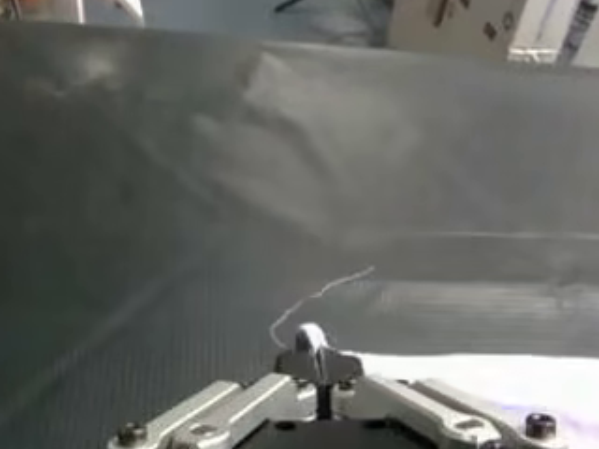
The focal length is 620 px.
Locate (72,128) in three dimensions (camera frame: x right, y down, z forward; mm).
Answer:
(-116, -49, 312)

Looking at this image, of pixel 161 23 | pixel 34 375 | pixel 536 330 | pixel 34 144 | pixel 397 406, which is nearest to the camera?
pixel 397 406

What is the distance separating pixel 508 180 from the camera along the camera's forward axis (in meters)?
0.333

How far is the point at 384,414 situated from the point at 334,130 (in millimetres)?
190

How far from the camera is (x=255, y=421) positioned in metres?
0.180

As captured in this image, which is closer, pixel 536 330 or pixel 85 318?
pixel 85 318

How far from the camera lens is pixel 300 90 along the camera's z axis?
365mm

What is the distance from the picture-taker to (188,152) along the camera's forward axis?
12.23 inches

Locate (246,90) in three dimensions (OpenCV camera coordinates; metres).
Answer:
(-0.031, -0.078, 0.358)

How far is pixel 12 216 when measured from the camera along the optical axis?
0.264 meters

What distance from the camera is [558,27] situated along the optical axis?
1.198 metres

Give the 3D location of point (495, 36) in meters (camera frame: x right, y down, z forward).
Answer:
(0.403, -0.388, 1.265)

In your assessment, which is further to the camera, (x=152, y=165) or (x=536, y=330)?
(x=152, y=165)

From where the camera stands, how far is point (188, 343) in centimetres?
23.2

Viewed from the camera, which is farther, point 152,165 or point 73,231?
point 152,165

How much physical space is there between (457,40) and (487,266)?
126.0cm

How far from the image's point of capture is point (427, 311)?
0.260 metres

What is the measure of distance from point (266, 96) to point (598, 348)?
215 mm

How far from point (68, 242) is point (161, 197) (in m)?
0.048

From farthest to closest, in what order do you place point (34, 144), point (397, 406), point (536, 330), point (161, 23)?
point (161, 23) > point (34, 144) > point (536, 330) > point (397, 406)

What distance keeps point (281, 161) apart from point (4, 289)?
14.4 centimetres

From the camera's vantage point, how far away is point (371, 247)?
282mm

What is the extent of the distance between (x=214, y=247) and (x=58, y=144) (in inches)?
3.97
